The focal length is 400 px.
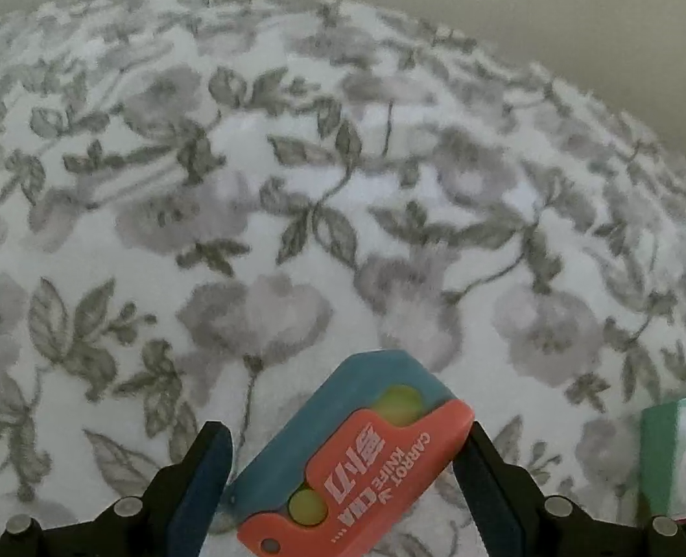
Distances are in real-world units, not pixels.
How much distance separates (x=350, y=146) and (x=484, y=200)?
85mm

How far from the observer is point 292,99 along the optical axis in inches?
9.64

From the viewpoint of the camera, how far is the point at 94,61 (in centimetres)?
25.7

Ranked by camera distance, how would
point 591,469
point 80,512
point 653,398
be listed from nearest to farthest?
point 80,512, point 591,469, point 653,398

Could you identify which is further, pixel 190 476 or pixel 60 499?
pixel 60 499

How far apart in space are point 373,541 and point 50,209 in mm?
241

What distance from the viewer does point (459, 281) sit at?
0.657 feet

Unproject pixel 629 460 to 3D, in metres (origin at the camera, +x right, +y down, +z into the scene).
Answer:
(0.169, 0.100, 0.169)

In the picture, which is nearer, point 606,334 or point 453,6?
point 606,334

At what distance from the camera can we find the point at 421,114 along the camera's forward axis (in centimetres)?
25.2

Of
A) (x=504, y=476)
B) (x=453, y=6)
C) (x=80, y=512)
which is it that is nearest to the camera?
(x=504, y=476)

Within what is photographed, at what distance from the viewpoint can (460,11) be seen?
32.6cm

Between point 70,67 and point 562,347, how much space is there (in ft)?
1.404

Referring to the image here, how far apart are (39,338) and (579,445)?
0.946ft

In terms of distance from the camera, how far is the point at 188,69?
9.99 inches

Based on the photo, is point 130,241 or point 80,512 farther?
point 130,241

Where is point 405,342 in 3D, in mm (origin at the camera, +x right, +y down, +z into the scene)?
(29, 30, 183)

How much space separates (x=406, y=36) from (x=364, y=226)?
214 millimetres

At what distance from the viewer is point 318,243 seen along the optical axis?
199 millimetres

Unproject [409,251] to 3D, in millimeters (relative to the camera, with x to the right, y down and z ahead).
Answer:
(34, -14, 204)

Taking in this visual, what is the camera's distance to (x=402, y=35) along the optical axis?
0.301m

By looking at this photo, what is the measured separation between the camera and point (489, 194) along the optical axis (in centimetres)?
22.5

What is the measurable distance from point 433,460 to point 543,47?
41.8cm
